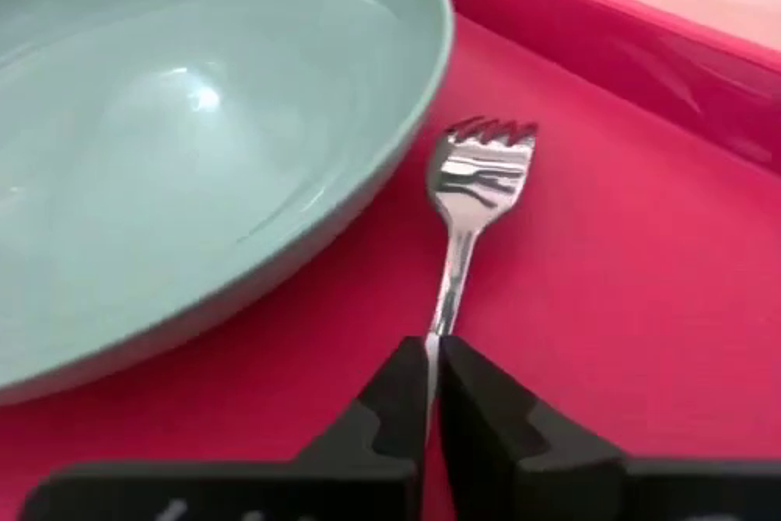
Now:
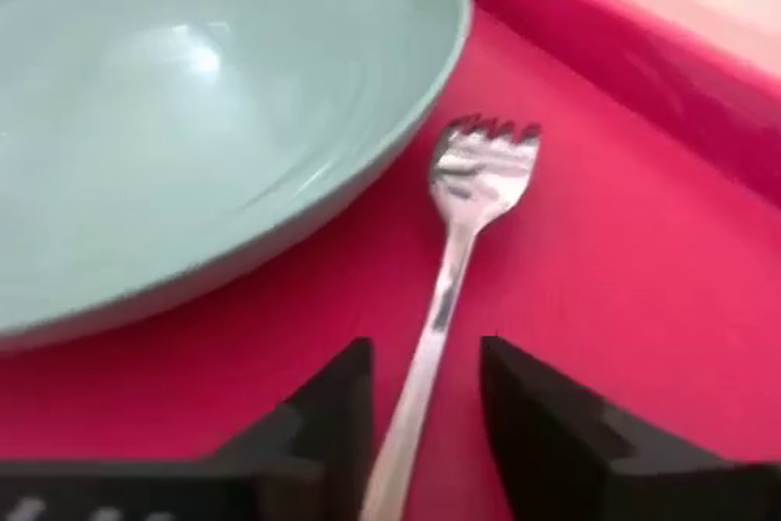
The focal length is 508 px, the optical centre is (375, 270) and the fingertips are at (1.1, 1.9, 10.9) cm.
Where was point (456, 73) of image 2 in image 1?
[445, 81]
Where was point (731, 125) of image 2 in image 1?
[738, 103]
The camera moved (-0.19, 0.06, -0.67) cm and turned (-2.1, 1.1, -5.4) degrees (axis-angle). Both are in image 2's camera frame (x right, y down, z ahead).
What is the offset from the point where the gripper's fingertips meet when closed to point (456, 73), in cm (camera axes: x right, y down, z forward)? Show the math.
Match in image 1: (445, 81)
Lens distortion: small
Without the rotation = (445, 81) rotated by (2.1, -1.1, 5.4) degrees = (455, 67)
Shift in y = 67 - 73 = -6 px, too small to triangulate
Estimated depth ≈ 18.1 cm
Right of the camera = (x - centre x) × depth / focal length = (456 - 375) × 18.1 / 508 = 2.9 cm
Down from the camera = (y - centre y) × depth / focal length = (73 - 270) × 18.1 / 508 = -7.0 cm
Offset = (right, down, depth) - fingertips = (2.9, -7.0, 18.1) - (1.1, 1.9, 10.9) = (1.8, -8.9, 7.2) cm
Would the fingertips close on that exact spot? no
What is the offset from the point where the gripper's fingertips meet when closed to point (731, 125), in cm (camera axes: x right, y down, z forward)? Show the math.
Match in image 1: (738, 103)
Lens distortion: small
Without the rotation = (738, 103) rotated by (2.1, -1.1, 5.4) degrees = (742, 119)
Shift in x = 742 - 731 = 11 px
Pixels from centre = 742 - 375 = 367 px
Depth = (focal length × move right - pixels from centre × move ahead) / shift = (508 × (-0.19) - 367 × (-0.67)) / 11 = (-96.52 - (-245.89)) / 11 = 149.37 / 11 = 13.6 cm
Right of the camera ≈ 9.7 cm
Down from the camera ≈ -3.9 cm
Offset = (right, down, depth) - fingertips = (9.7, -3.9, 13.6) - (1.1, 1.9, 10.9) = (8.6, -5.8, 2.7) cm
Would the fingertips close on that exact spot? no
